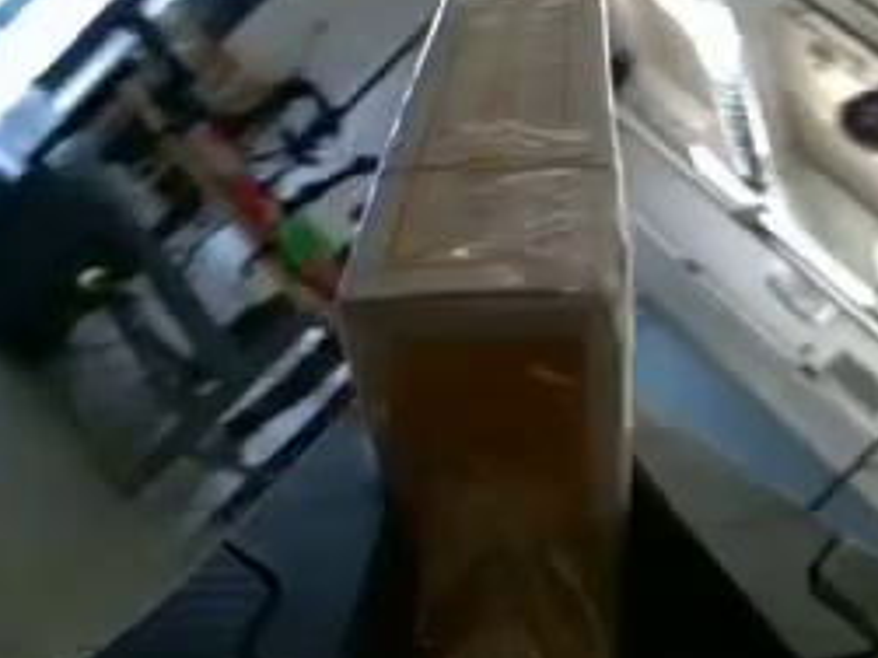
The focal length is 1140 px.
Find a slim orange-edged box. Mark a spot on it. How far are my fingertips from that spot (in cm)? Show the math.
Where the fingertips would meet: at (518, 462), depth ≈ 10.9 cm
Slim orange-edged box: at (487, 278), depth ≈ 7.7 cm
Forward = object depth − fingertip depth = 7.7 − 10.9 = -3.2 cm
Right of the fingertips ≈ -0.5 cm
Down from the fingertips ≈ -1.8 cm
Distance = √(forward² + right² + down²) = √((-3.2)² + (-0.5)² + (-1.8)²) = 3.7 cm
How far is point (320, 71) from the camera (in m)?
4.38
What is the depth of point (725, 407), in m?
5.03
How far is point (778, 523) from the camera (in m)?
0.08
